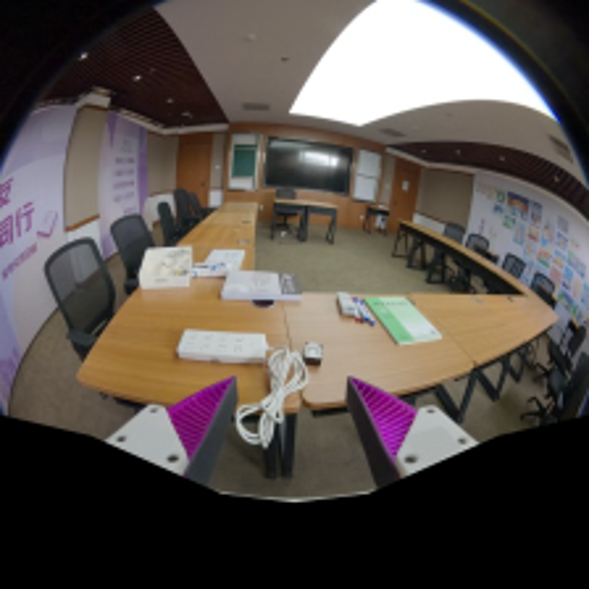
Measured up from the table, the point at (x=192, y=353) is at 0.9 inches.
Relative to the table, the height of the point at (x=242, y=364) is 0.0 inches.
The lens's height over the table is 15.9 inches.
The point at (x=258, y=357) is 0.9 inches above the table.
